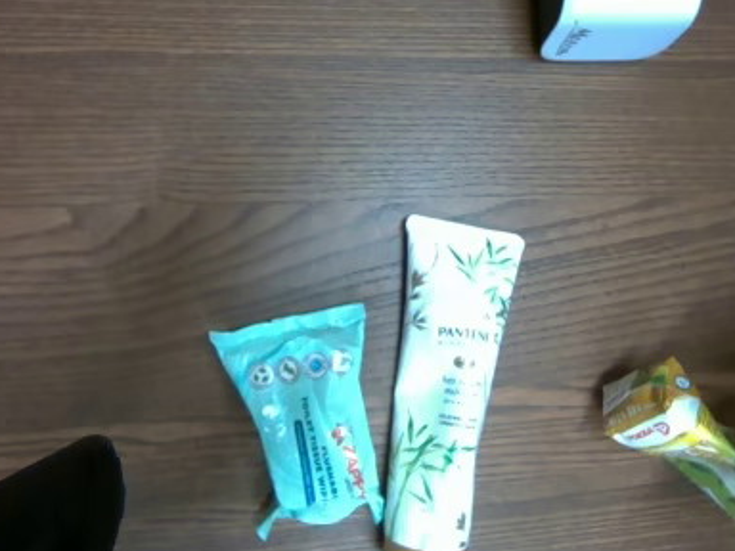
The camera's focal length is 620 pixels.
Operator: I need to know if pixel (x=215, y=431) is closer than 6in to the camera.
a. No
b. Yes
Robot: a.
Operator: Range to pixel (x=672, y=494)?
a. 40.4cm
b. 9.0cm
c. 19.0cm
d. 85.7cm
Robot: a.
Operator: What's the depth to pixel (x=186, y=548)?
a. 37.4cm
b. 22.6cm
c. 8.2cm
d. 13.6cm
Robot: a.
